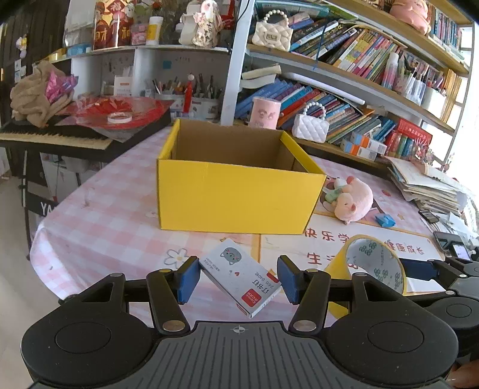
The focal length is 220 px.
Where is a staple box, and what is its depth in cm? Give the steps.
Location: (241, 277)
Edges: (223, 291), (254, 259)
Size in pixels = √((254 − 223)² + (291 − 259)²) = 45 px
True size ≈ 2.7 cm
Distance from the camera = focal length × true size ÷ size in pixels = 220 × 2.7 ÷ 45 = 13.2 cm
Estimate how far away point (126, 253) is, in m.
0.279
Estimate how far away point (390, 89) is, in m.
0.607
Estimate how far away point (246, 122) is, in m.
0.778
